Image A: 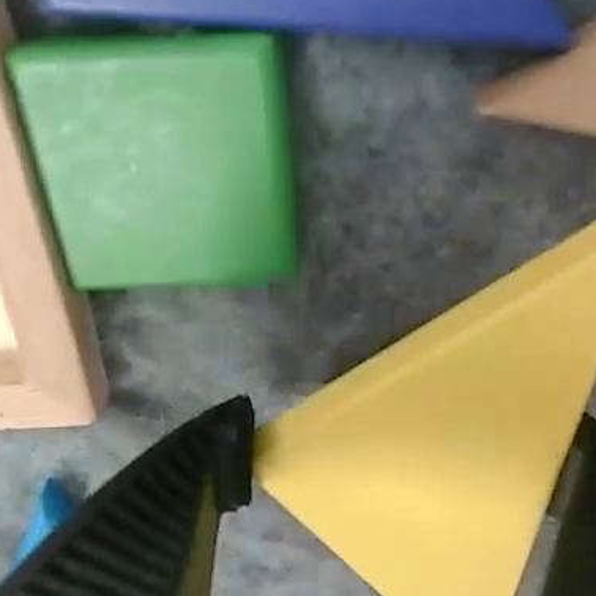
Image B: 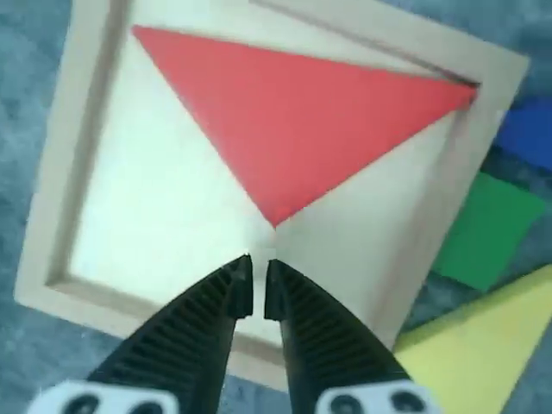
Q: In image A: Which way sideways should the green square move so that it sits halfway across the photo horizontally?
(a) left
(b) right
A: b
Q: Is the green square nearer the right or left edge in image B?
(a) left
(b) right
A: b
